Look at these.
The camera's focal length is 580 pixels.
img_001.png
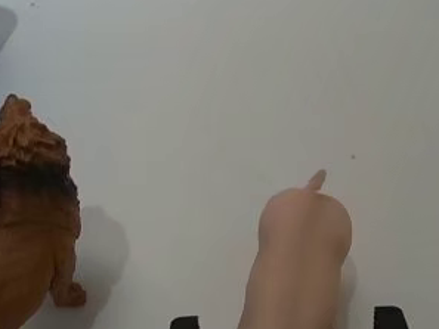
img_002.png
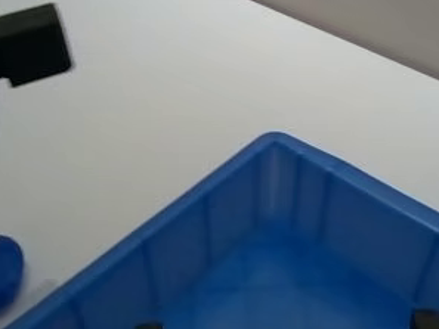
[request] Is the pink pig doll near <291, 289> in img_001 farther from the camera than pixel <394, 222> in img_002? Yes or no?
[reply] no
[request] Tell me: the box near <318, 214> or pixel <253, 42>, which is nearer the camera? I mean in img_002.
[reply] the box near <318, 214>
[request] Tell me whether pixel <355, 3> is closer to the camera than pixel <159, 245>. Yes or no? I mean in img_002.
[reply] no
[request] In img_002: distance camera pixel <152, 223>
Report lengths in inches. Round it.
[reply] 13 inches
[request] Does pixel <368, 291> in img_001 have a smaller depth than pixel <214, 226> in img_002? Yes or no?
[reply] yes
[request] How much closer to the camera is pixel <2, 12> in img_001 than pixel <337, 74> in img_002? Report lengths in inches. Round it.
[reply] 9 inches
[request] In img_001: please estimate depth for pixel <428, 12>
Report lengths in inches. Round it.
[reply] 12 inches
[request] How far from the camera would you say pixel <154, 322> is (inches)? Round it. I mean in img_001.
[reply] 8 inches
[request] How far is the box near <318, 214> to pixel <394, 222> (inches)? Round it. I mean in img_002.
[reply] 2 inches
